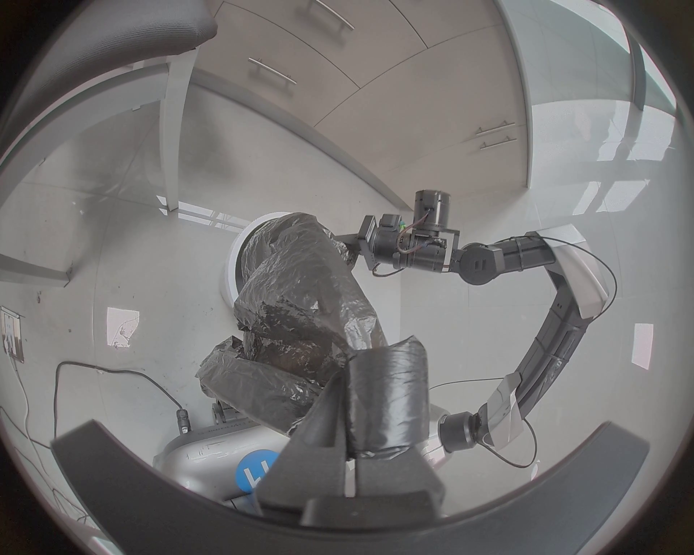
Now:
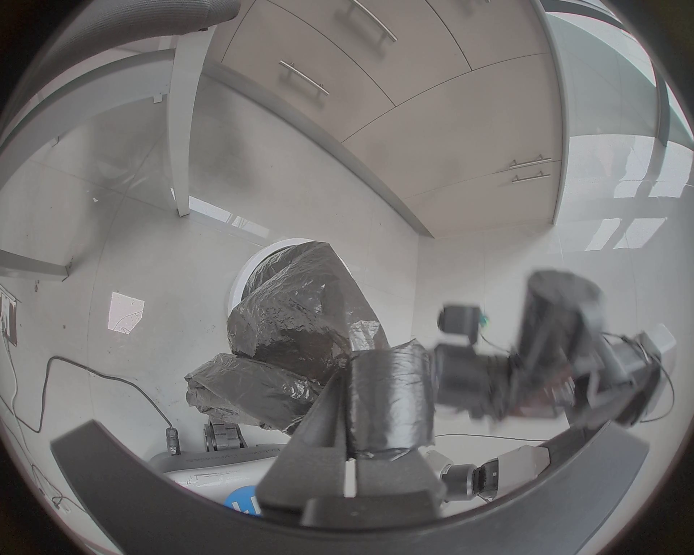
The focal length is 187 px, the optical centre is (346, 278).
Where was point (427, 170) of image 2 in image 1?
[398, 146]
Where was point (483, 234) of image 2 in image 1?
[460, 203]
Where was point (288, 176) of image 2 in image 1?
[266, 164]
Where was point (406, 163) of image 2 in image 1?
[376, 141]
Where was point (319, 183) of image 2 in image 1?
[296, 168]
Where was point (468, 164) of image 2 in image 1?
[436, 136]
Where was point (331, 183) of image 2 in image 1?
[308, 167]
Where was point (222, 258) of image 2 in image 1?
[213, 245]
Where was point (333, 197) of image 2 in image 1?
[311, 180]
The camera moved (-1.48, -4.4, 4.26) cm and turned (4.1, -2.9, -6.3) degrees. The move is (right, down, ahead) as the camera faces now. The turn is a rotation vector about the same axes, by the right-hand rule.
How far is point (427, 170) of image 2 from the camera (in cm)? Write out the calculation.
Match in image 1: (398, 146)
Lens distortion: too large to triangulate
Depth by eye ≈ 59.6 cm
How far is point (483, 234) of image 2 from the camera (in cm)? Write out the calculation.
Match in image 1: (460, 203)
Lens distortion: too large to triangulate
Depth by eye ≈ 84.8 cm
